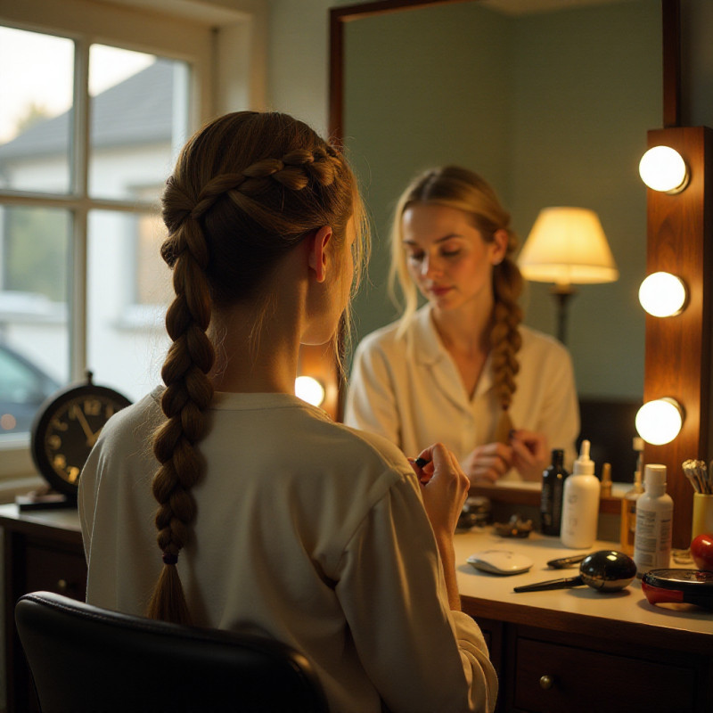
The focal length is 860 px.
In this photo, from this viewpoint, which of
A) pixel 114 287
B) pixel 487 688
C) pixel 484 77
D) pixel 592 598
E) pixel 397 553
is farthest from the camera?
pixel 114 287

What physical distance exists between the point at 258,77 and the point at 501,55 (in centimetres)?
68

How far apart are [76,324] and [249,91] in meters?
0.72

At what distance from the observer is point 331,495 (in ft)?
2.55

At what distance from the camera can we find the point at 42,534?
1656 mm

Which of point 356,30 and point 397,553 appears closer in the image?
point 397,553

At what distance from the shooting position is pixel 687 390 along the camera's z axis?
60.3 inches

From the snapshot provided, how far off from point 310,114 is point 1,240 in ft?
2.53

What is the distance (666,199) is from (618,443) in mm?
467

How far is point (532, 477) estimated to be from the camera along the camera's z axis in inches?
68.6

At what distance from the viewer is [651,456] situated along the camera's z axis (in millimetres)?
1562

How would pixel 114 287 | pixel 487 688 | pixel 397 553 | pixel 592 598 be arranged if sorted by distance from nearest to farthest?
pixel 397 553 < pixel 487 688 < pixel 592 598 < pixel 114 287

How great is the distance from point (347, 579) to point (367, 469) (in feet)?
0.33

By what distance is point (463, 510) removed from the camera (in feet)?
5.55

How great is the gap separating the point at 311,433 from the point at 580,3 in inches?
49.6

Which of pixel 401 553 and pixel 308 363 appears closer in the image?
pixel 401 553

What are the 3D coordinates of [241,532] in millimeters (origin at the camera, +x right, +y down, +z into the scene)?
(-106, 163, 795)

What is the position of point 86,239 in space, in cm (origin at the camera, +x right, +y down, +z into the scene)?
(-65, -28, 207)

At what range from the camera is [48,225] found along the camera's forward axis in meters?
2.02

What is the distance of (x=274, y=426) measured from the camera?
2.66 feet

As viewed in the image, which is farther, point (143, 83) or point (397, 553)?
point (143, 83)

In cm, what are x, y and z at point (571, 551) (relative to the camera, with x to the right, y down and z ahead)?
(39, 35, 155)

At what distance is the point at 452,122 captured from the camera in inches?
72.9
